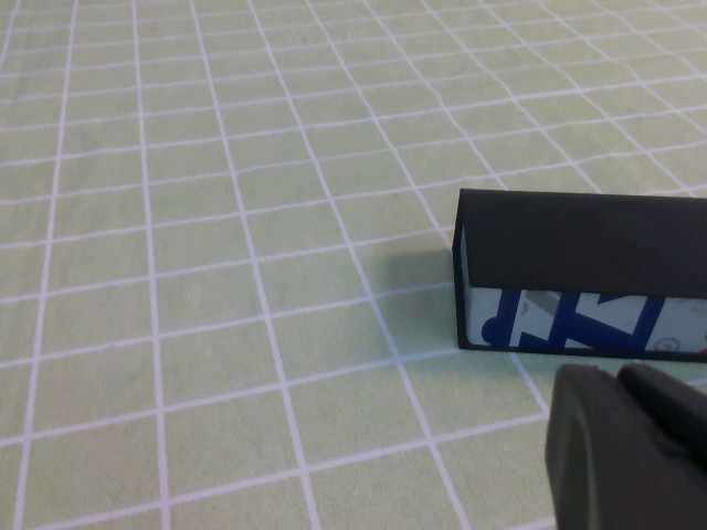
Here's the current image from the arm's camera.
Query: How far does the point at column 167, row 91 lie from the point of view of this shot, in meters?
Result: 0.485
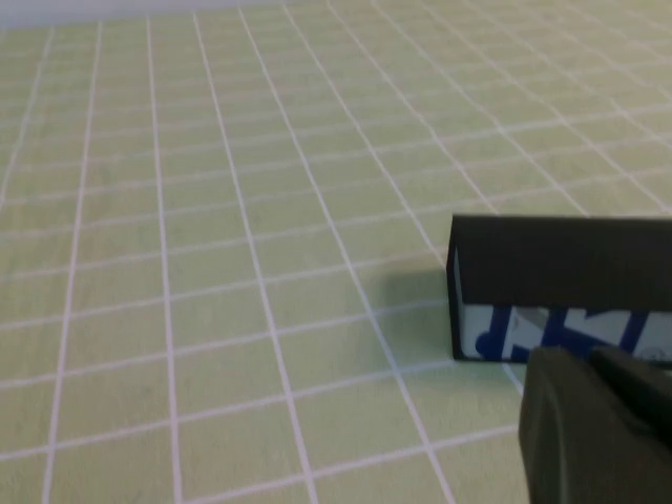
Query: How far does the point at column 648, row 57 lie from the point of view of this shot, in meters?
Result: 0.558
